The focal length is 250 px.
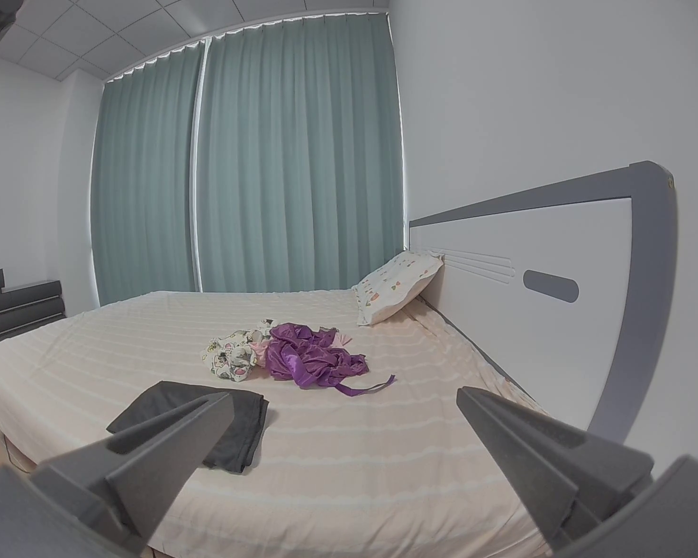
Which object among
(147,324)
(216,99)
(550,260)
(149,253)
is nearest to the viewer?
(550,260)

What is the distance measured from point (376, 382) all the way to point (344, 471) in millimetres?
275

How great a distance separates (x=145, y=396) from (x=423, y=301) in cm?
116.9

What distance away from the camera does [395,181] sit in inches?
72.35

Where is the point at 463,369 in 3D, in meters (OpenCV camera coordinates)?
(0.310, 0.246, 0.613)

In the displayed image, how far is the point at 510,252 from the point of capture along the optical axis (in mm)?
526

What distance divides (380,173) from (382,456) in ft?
6.130

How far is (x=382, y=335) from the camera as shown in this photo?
0.886m

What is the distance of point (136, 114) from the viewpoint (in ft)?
5.572

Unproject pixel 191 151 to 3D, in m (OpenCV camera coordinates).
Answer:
(-1.399, -1.141, 1.787)

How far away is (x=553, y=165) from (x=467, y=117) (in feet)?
1.490

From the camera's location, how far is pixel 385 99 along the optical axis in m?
1.715

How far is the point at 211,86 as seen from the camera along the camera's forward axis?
1.684 m

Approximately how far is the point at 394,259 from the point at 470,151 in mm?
869

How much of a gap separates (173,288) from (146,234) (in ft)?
1.994

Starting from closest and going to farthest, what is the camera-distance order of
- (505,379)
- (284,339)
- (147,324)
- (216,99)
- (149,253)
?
(505,379) → (284,339) → (147,324) → (216,99) → (149,253)

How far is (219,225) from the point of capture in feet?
6.255

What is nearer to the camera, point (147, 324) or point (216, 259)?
point (147, 324)

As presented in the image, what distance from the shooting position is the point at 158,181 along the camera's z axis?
1.830 metres

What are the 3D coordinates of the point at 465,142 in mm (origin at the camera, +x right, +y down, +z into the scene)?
(401, -463, 728)

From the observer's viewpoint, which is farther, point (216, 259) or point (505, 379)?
point (216, 259)

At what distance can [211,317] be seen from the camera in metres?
1.114

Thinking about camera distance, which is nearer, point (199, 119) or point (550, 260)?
point (550, 260)
